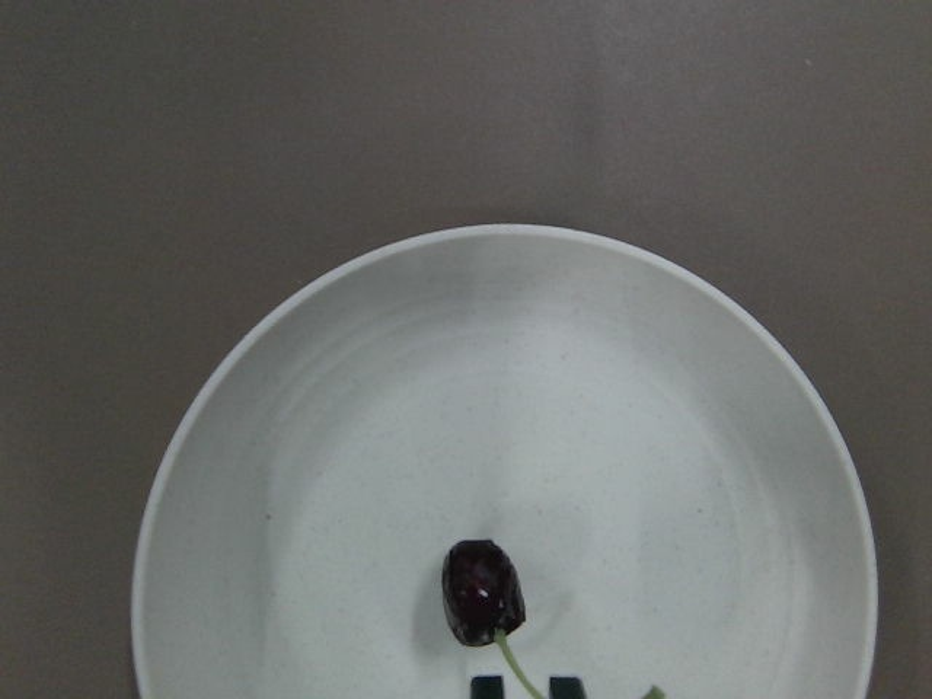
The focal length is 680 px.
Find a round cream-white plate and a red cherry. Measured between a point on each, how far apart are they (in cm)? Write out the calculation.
Round cream-white plate: at (364, 408), depth ≈ 21.8 cm
Red cherry: at (484, 590), depth ≈ 19.9 cm
Offset across the image ≈ 6.4 cm
Depth offset = 21.8 − 19.9 = 1.9 cm
Total distance = √(offset across the image² + depth offset²) = √(6.4² + 1.9²) = 6.7 cm
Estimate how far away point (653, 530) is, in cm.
22.1
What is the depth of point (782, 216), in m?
0.234
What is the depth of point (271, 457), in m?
0.212
